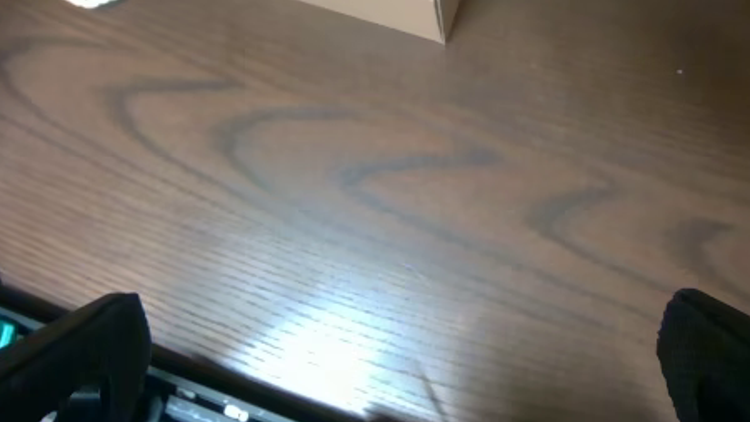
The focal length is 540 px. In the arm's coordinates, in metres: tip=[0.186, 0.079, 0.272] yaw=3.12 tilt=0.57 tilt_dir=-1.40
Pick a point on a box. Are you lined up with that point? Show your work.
Box: pixel (407, 0)
Spot straight below the gripper: (450, 238)
Gap right in the picture ≈ -0.022 m
Gap up in the picture ≈ 0.138 m
Picture right, in the arm's axes = (cos(yaw), sin(yaw)) = (cos(3.12), sin(3.12)) = (-1.000, 0.022)
Picture up, in the arm's axes = (-sin(yaw), cos(yaw)) = (-0.022, -1.000)
Move = gap right × picture right + gap up × picture up = -0.022 × (-1.000, 0.022) + 0.138 × (-0.022, -1.000) = (0.019, -0.138) m
Goal = tip + move = (0.186, 0.079) + (0.019, -0.138) = (0.205, -0.059) m
Length of the move = √(0.019² + (-0.138)²) = 0.139 m
Lined up (within 0.02 m)? 0.139 ≥ 0.02, so no
